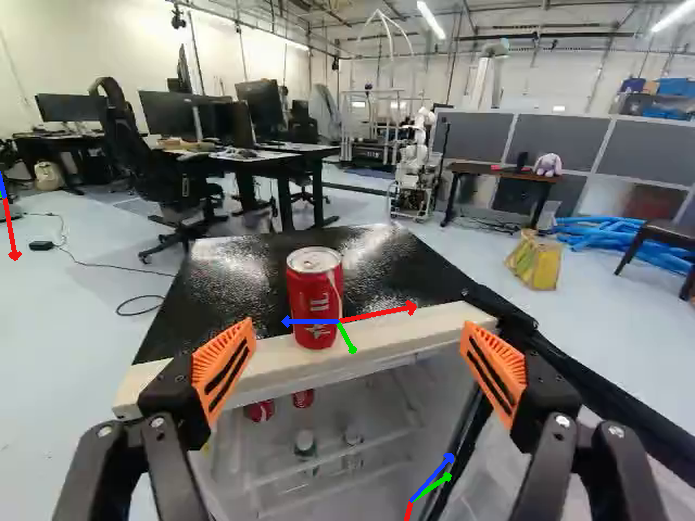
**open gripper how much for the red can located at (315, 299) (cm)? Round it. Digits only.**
5

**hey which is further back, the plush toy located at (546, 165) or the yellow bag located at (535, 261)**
plush toy

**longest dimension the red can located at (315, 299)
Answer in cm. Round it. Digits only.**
11

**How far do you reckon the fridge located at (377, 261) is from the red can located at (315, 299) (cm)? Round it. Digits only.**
25

